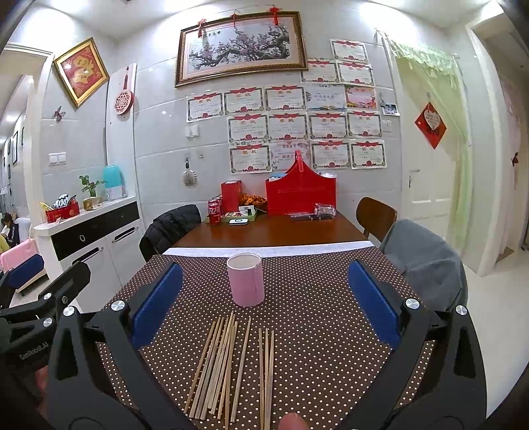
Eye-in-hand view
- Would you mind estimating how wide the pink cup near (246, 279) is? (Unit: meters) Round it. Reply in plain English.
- From the image, the width of the pink cup near (246, 279) is estimated at 0.08 meters.
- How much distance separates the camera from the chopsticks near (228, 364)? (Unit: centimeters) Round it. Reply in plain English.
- The depth of the chopsticks near (228, 364) is 27 centimeters.
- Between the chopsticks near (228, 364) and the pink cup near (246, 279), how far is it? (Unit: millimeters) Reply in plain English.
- In the real scene, the pink cup near (246, 279) and the chopsticks near (228, 364) are separated by 193 millimeters, point to point.
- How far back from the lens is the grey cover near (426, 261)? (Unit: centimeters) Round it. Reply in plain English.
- The distance from the camera to the grey cover near (426, 261) is 47 centimeters.
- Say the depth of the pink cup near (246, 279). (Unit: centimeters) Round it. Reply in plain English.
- The pink cup near (246, 279) has a depth from the camera of 43 centimeters.
